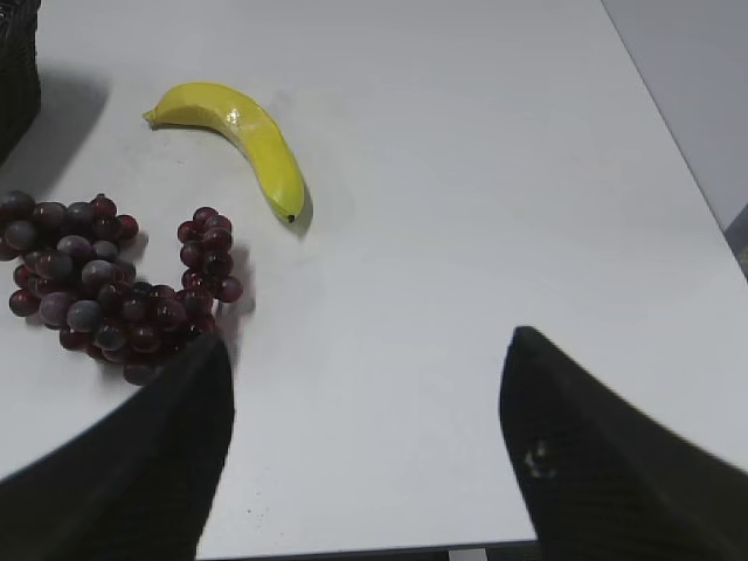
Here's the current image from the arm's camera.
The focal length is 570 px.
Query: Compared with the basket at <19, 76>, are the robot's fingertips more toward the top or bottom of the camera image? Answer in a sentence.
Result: The robot's fingertips are nearer the bottom of the camera image than the basket at <19, 76>.
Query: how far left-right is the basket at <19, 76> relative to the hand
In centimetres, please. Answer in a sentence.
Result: Measured left/right from the fingertips, the basket at <19, 76> sits 25.3 cm to the left.
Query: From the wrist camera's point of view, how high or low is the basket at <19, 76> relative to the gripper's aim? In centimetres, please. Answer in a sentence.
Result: The TCP, moving up or down in the tool frame to center on the basket at <19, 76>, needs to go 2.0 cm up.
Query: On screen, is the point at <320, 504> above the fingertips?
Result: No.
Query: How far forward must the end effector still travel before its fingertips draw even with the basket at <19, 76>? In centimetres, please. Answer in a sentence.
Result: To be level with the basket at <19, 76>, the gripper must still advance 35.2 cm.
